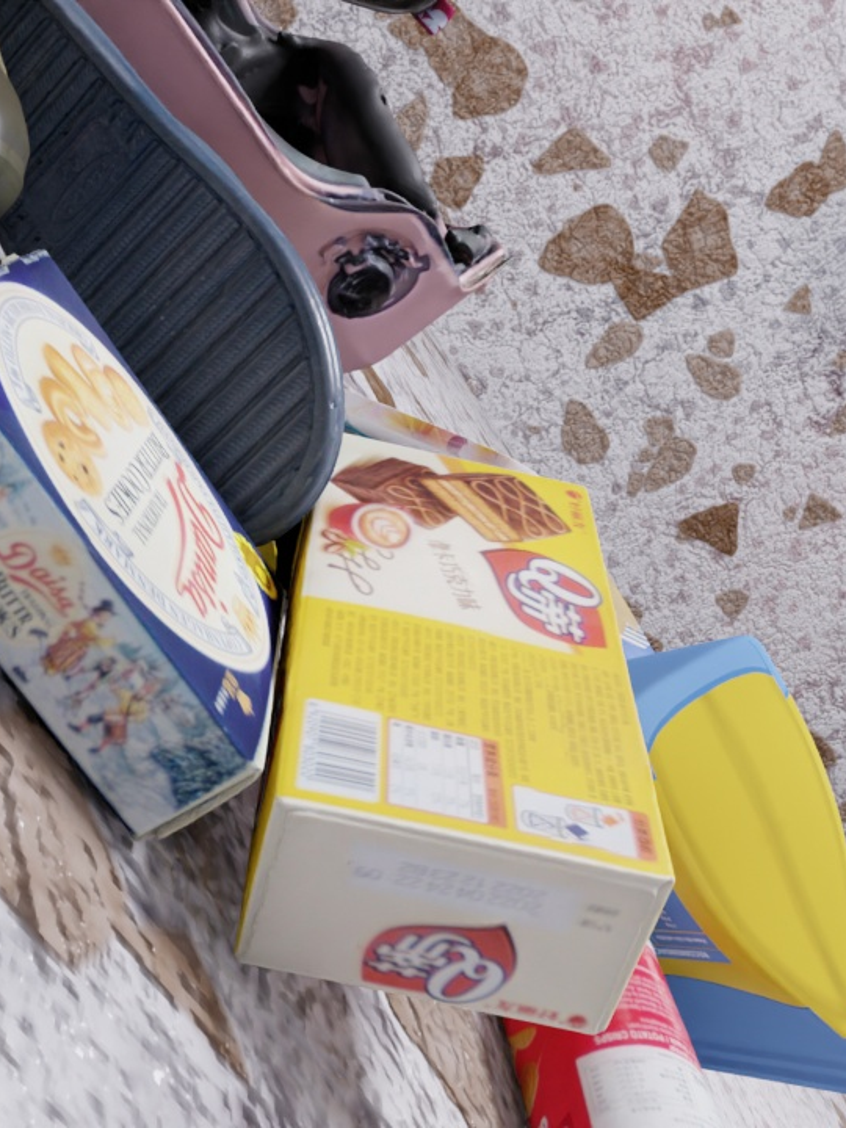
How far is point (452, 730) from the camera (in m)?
0.446
